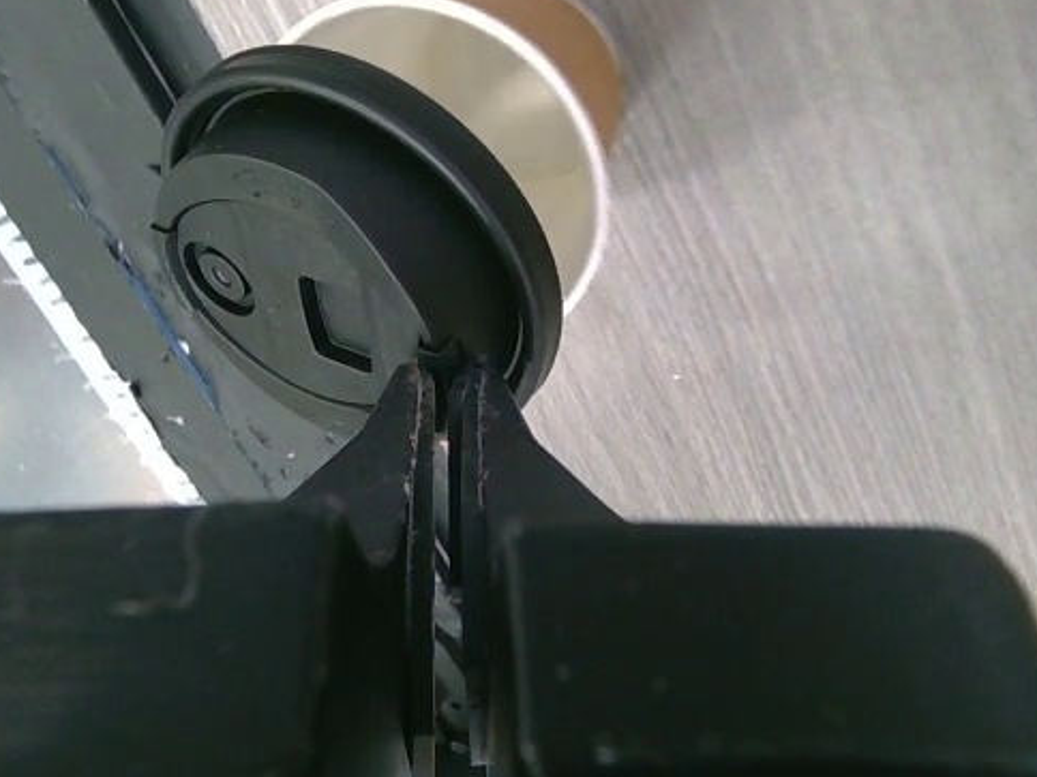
camera to the black lid seen at <343, 230> distance pls
Round it.

I'd say 13 cm.

Tell me how wide the black lid seen at <343, 230> is. Round it.

I'd estimate 7 cm.

Need depth of the paper cup from the camera. Round it.

Looks like 17 cm.

